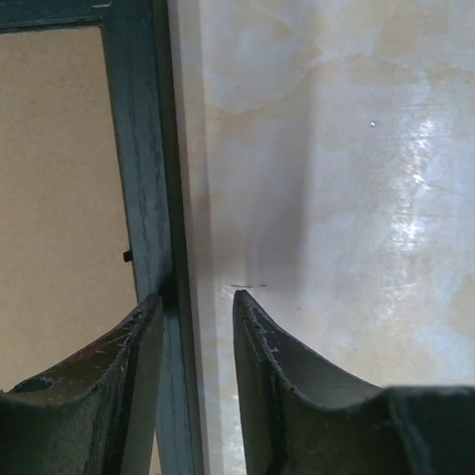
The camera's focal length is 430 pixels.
Input: How far to the side of the end effector does the rail at pixel (139, 148) lie? Use centimeters. Return JSON. Count right as positive.
Output: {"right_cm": -1.9}
Input: After going 1 cm forward, am I still short of the rail at pixel (139, 148)? Return JSON.
Output: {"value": true}
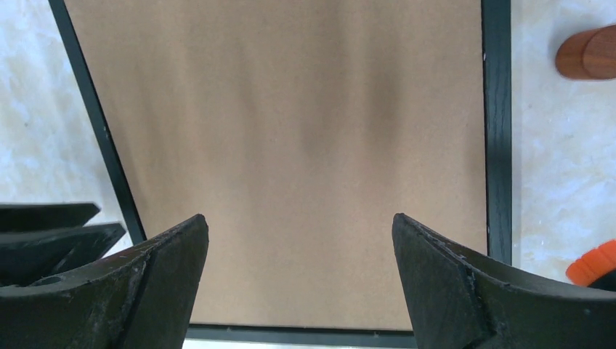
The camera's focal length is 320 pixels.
Input: How far to the side of the end effector does the board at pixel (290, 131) lie? Use centimeters. Return JSON. Use signs: + is right.
Output: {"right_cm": -1.0}
Input: After going 5.3 cm forward, am I still short of the board? Return JSON.
Output: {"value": true}
